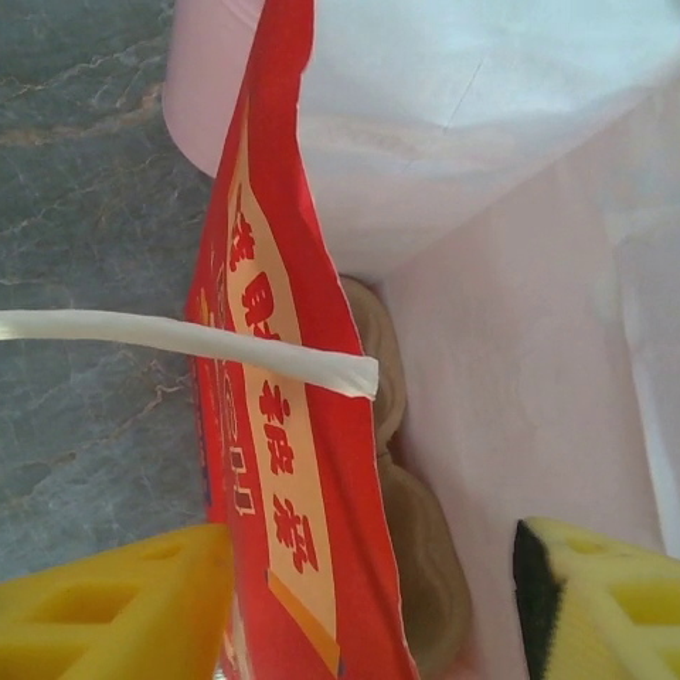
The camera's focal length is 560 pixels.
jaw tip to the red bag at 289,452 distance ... 2 cm.
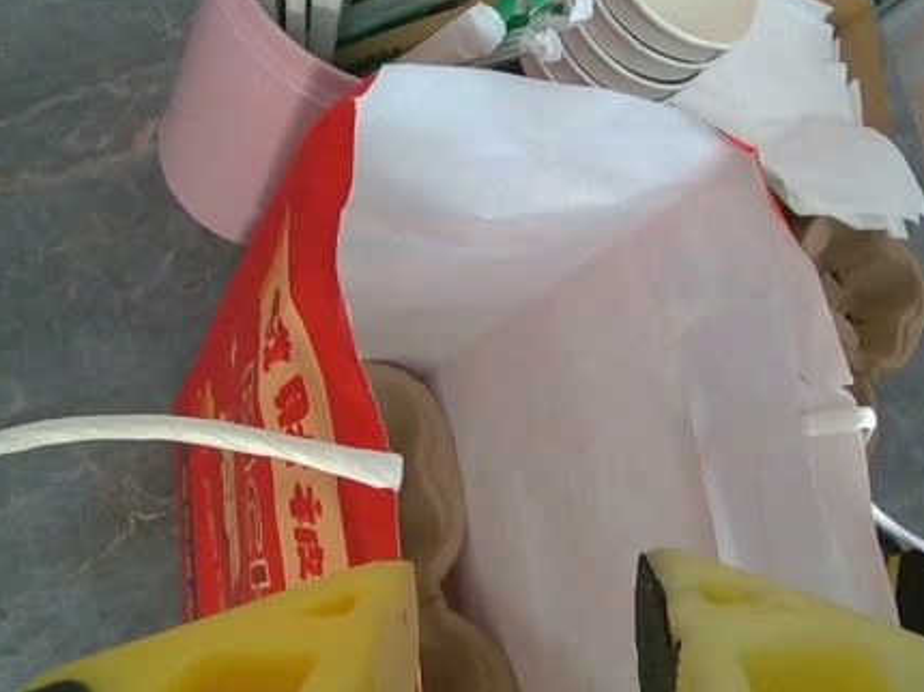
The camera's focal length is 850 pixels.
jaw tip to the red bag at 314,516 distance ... 8 cm.
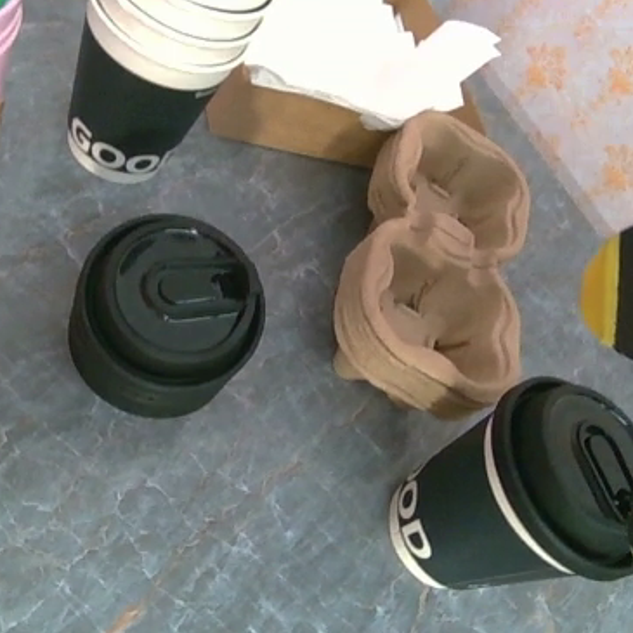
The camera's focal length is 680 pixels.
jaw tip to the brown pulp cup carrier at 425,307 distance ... 35 cm.
